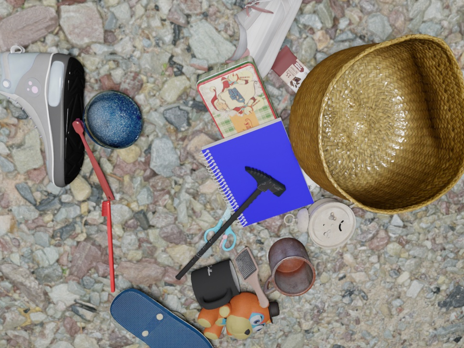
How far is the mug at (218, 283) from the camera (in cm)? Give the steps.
Edges: (194, 293), (238, 277)
Actual size across the line of sight ≈ 9.9 cm
Size in pixels = √((238 − 194)² + (293 − 277)²) = 47 px
Focal length ≈ 440 px
Distance = focal length × actual size ÷ size in pixels = 440 × 9.9 ÷ 47 = 92.7 cm
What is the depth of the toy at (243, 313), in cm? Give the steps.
Edges: (203, 333), (277, 302)
Actual size across the line of sight ≈ 17.7 cm
Size in pixels = √((277 − 203)² + (333 − 302)²) = 80 px
Distance = focal length × actual size ÷ size in pixels = 440 × 17.7 ÷ 80 = 97.3 cm
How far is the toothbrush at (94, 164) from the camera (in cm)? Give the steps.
Edges: (75, 119), (110, 200)
Actual size across the line of sight ≈ 17.3 cm
Size in pixels = √((110 − 75)² + (200 − 119)²) = 88 px
Distance = focal length × actual size ÷ size in pixels = 440 × 17.3 ÷ 88 = 86.5 cm
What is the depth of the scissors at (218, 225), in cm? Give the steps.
Edges: (227, 204), (227, 251)
Actual size across the line of sight ≈ 10.2 cm
Size in pixels = 251 − 204 = 47 px
Distance = focal length × actual size ÷ size in pixels = 440 × 10.2 ÷ 47 = 95.5 cm
